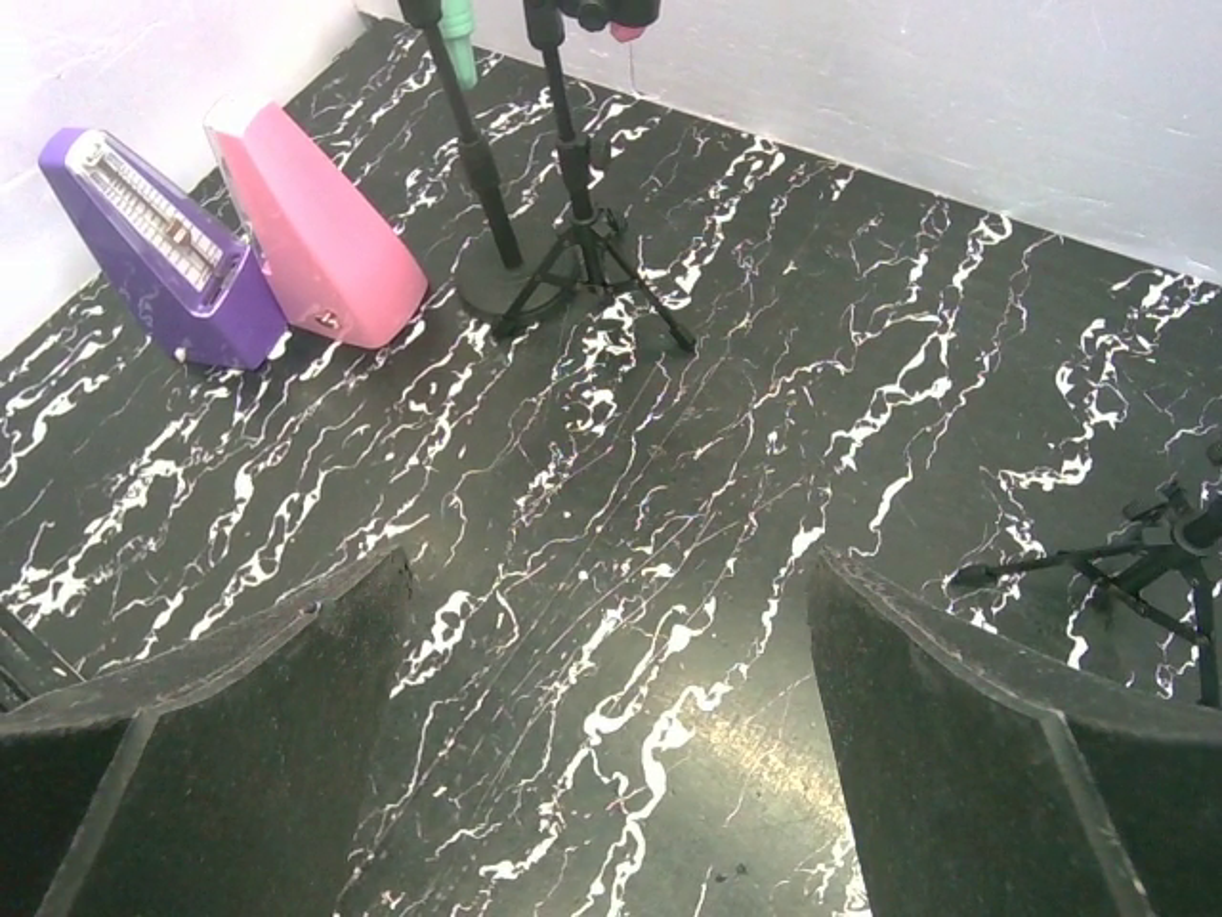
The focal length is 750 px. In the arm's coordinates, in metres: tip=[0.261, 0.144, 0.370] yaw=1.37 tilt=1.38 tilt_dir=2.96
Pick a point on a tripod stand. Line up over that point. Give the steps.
Tripod stand: pixel (596, 230)
Where the gripper would land: (687, 784)
Error right in the image ≈ -0.043 m
Error up in the image ≈ 0.370 m
Image right, in the arm's axes = (cos(yaw), sin(yaw)) = (cos(1.37), sin(1.37)) = (0.199, 0.980)
Image up, in the arm's axes = (-sin(yaw), cos(yaw)) = (-0.980, 0.199)
Move = error right × image right + error up × image up = -0.043 × (0.199, 0.980) + 0.370 × (-0.980, 0.199) = (-0.371, 0.031) m
Target = tip + move = (0.261, 0.144) + (-0.371, 0.031) = (-0.110, 0.175) m
Length of the move = √((-0.371)² + 0.031²) = 0.372 m
Lined up before the move (within 0.02 m)? 0.372 ≥ 0.02, so no
